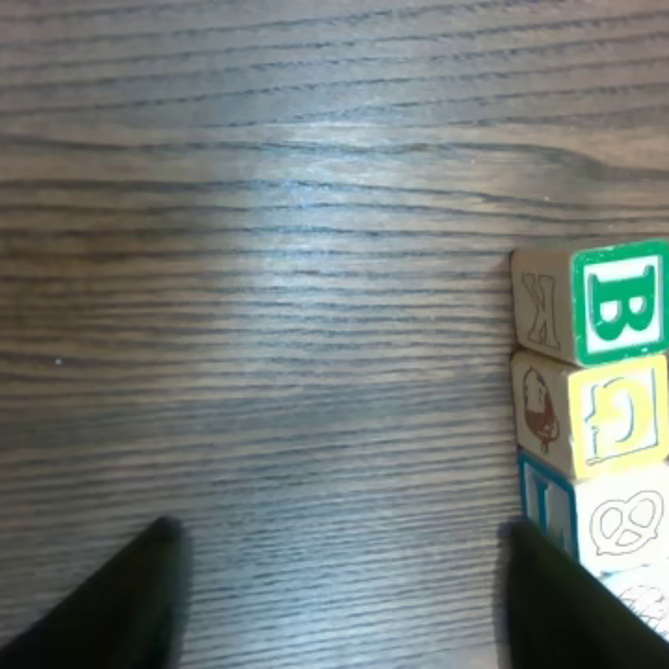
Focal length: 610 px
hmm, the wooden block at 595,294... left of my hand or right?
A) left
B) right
B
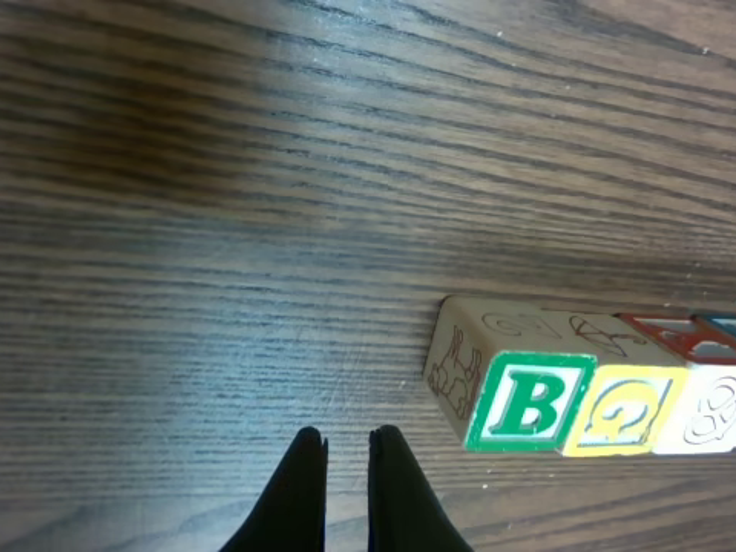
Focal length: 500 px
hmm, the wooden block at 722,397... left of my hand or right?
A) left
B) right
B
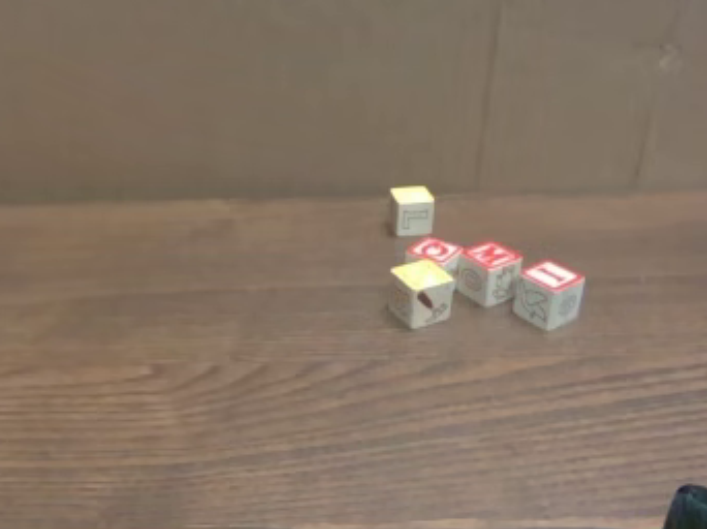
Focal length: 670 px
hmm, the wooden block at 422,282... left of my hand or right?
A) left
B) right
B
